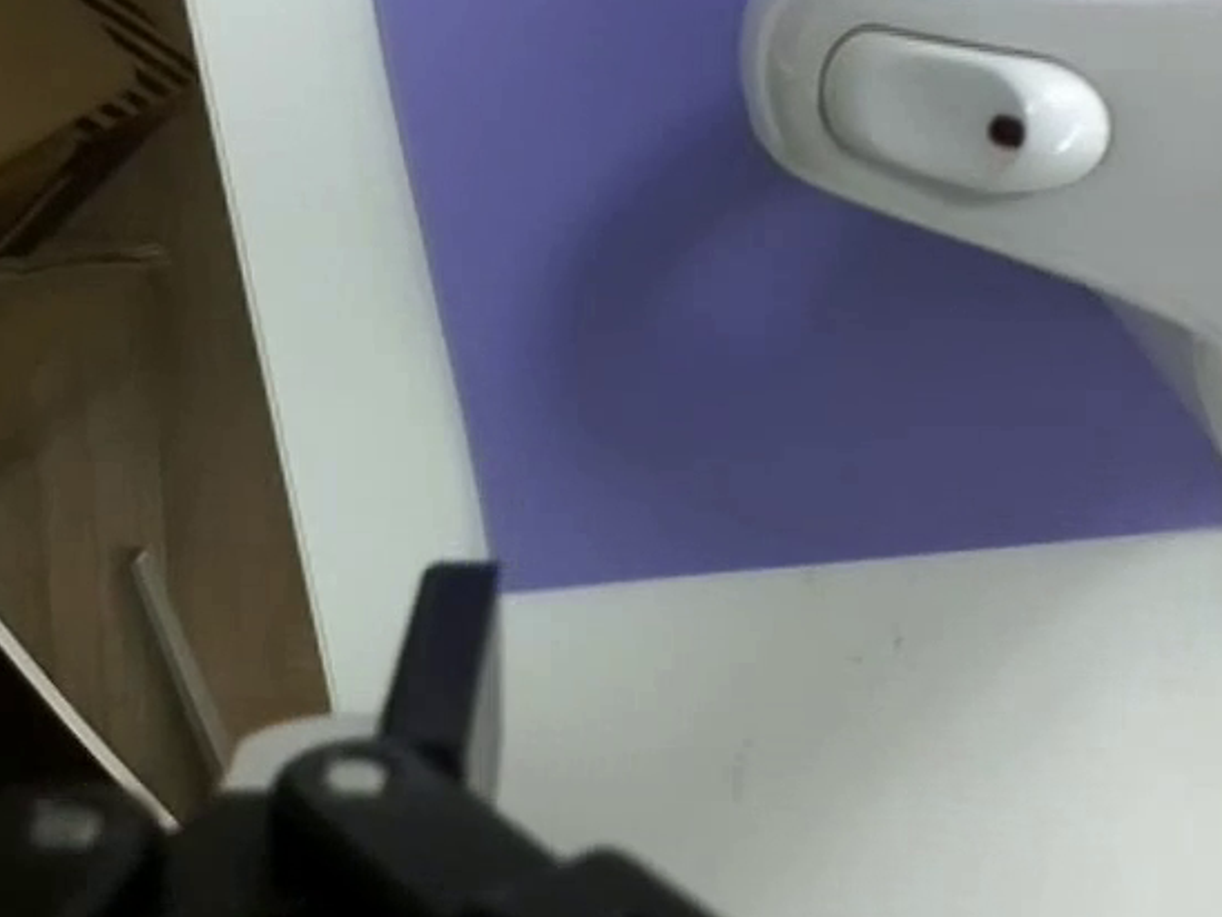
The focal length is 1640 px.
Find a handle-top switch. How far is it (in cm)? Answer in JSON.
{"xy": [946, 105], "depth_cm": 20.3}
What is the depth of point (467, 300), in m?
0.40
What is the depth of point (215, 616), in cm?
125.8
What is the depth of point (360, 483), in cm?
42.3
